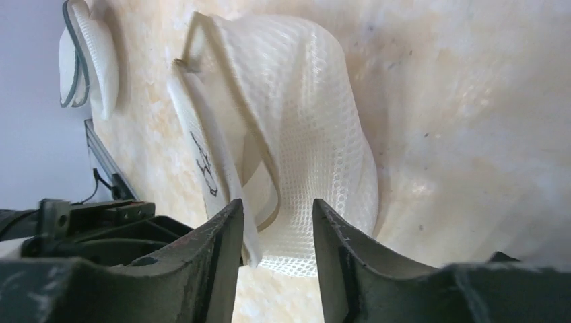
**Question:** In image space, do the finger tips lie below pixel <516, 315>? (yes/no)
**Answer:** No

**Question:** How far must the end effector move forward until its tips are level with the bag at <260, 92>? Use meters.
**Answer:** 0.048 m

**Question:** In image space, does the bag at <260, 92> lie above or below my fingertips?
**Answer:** Above

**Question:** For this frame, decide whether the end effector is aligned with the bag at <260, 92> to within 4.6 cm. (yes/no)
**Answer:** Yes

